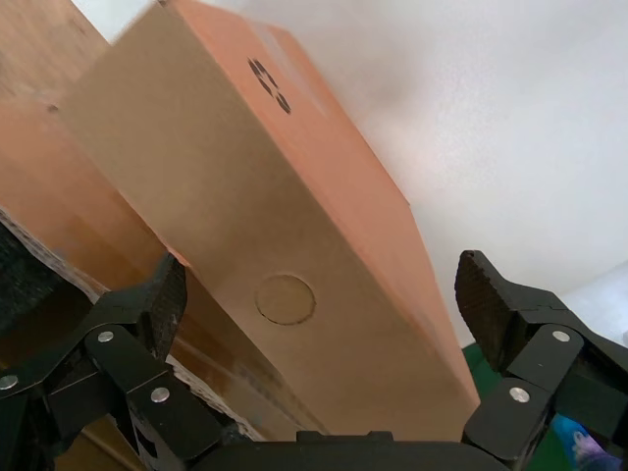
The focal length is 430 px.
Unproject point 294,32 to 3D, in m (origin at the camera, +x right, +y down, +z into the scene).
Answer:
(-0.015, -0.155, 0.327)

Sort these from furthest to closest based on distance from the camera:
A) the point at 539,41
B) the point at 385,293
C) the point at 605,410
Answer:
the point at 539,41 > the point at 385,293 > the point at 605,410

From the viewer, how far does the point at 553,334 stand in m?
0.111

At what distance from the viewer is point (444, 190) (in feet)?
1.272

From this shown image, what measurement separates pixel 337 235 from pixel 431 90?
258 millimetres

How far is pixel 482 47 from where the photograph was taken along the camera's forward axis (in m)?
0.336

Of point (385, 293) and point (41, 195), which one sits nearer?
point (385, 293)

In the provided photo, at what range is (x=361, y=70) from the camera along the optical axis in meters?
0.341

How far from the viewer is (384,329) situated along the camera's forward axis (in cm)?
14.8

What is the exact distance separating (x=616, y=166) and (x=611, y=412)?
1.145 feet

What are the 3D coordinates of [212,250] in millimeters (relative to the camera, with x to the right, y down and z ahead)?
(-35, 5, 143)

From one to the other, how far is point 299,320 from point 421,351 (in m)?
0.044

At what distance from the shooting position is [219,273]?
14.7 centimetres

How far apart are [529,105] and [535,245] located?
0.131 m

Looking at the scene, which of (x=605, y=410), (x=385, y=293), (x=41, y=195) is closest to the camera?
(x=605, y=410)

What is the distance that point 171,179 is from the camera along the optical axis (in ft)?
0.436

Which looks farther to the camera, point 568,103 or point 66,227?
point 568,103

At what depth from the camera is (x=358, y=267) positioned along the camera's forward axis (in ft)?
0.456

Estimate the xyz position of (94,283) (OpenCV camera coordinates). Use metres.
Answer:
(-0.109, 0.024, 0.205)

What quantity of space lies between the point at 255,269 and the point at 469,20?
0.939ft

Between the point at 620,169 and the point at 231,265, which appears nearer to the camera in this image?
the point at 231,265

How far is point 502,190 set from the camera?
38.7cm

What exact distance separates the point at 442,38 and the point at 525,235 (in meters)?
0.194
